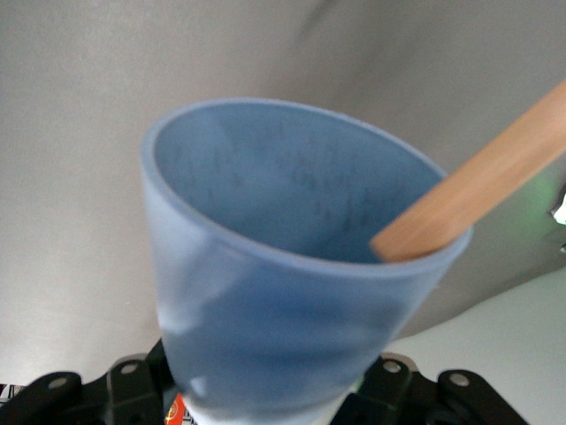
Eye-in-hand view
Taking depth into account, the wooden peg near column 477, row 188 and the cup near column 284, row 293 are 52 millimetres apart.
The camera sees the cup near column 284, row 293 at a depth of 65 millimetres.
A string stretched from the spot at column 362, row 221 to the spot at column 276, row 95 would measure 301 millimetres.
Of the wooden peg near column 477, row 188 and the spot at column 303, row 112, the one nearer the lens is the wooden peg near column 477, row 188.
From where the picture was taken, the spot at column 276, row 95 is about 401 millimetres away.
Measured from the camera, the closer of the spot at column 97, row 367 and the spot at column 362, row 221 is the spot at column 362, row 221.
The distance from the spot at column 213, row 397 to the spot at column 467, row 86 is 428 millimetres.
